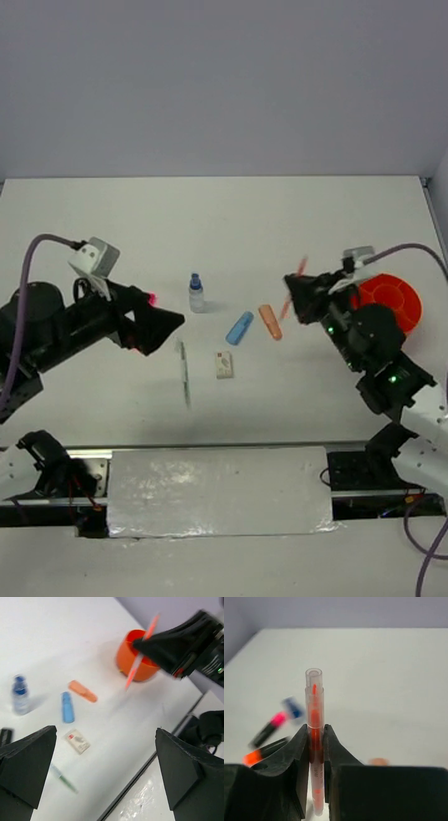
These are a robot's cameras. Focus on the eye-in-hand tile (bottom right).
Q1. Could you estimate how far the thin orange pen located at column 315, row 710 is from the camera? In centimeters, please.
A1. 10.7 cm.

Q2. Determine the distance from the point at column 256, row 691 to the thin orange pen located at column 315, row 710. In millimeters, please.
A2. 536 mm.

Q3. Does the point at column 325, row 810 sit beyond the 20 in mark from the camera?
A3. No.

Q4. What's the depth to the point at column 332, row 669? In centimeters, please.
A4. 55.3 cm.

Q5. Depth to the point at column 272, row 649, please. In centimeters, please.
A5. 71.4 cm.

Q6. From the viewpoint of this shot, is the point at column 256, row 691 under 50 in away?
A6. Yes.

